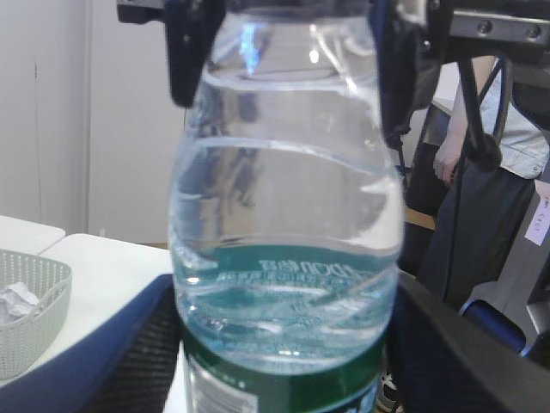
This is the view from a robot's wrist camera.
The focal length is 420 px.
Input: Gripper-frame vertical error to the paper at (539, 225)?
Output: The gripper should go 10.8 centimetres down.
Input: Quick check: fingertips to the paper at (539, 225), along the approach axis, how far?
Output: Around 28.0 centimetres forward.
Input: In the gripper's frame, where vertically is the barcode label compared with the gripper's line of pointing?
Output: About 0.6 centimetres down.
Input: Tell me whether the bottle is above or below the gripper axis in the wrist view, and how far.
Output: I'd say 3.9 centimetres up.
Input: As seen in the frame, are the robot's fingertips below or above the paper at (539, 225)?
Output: In the frame, the robot's fingertips are below the paper at (539, 225).
